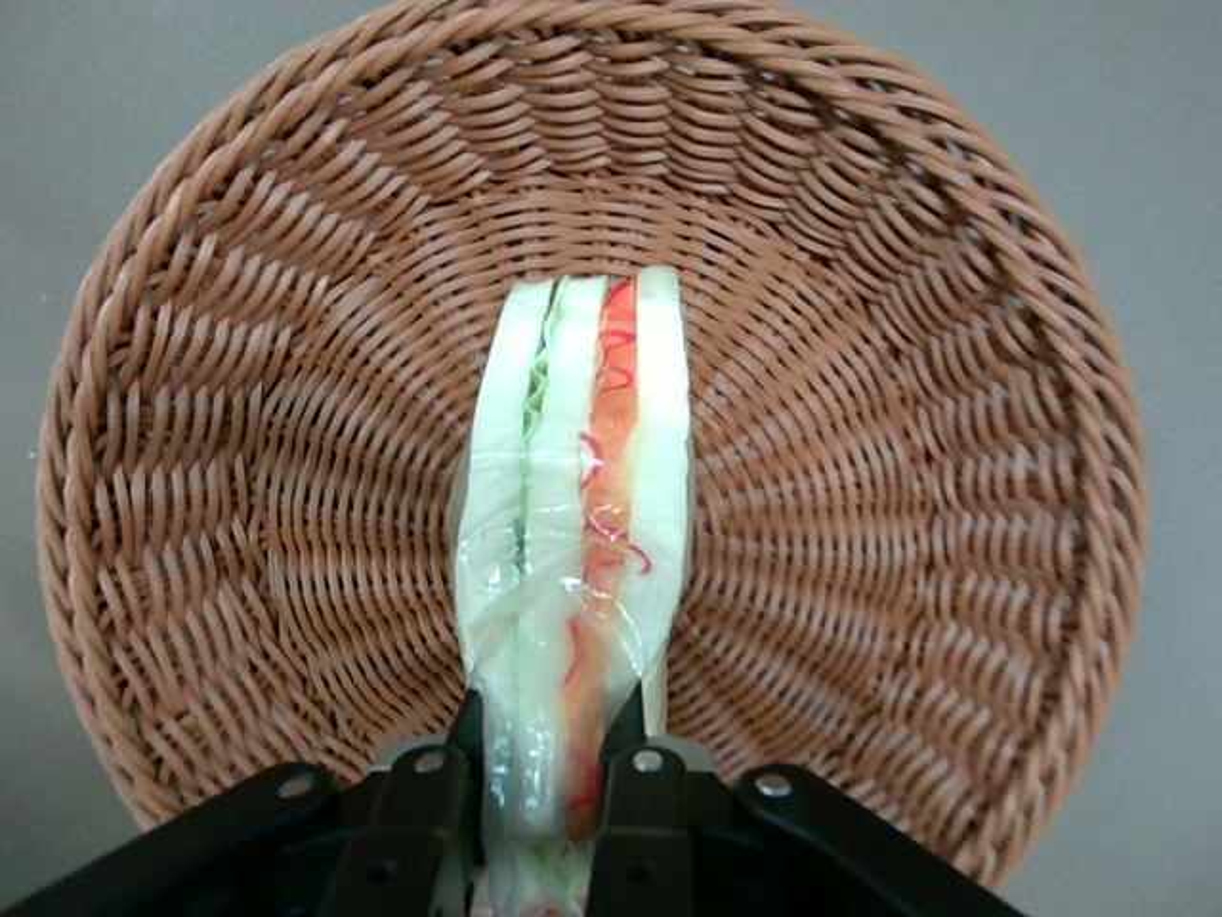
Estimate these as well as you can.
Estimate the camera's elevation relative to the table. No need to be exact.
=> The camera is at 25cm.
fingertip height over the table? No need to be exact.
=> The drop is 9cm.
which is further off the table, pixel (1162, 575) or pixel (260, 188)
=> Pixel (260, 188) is higher.
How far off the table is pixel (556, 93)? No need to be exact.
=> It's 4cm up.
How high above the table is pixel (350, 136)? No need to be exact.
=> Its height is 4cm.
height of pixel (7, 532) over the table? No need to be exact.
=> It's 0cm up.
